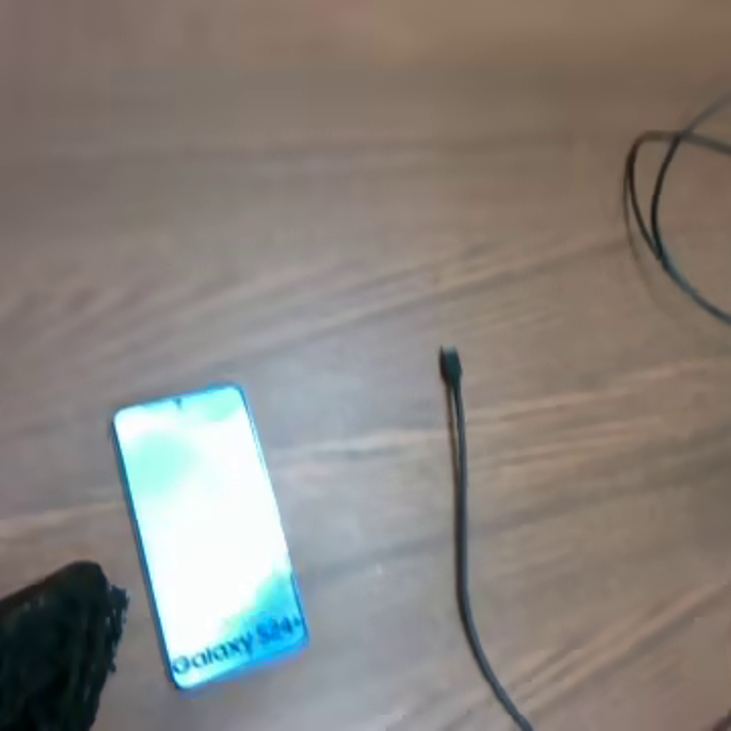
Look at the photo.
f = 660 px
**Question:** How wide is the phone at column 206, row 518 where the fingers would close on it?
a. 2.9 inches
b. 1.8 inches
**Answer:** a

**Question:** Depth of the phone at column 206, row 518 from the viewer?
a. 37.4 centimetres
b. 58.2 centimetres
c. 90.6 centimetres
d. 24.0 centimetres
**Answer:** a

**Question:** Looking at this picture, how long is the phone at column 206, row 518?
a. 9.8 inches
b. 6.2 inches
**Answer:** b

